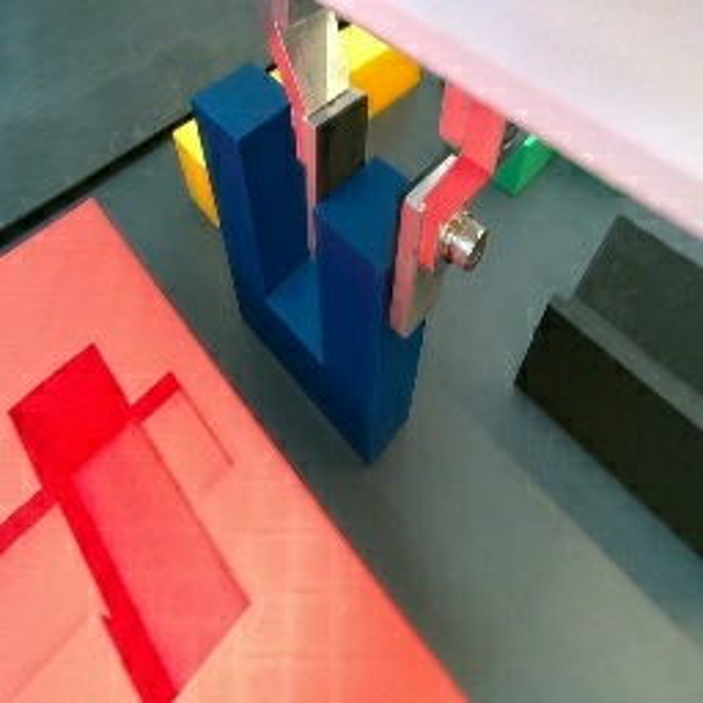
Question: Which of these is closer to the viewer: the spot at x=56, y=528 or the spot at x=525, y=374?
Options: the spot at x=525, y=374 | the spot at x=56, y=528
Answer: the spot at x=56, y=528

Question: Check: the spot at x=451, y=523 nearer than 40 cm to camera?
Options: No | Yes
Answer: Yes

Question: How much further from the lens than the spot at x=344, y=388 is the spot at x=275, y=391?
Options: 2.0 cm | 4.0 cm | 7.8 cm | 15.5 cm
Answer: 4.0 cm

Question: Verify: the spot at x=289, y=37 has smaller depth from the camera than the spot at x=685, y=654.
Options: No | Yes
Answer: Yes

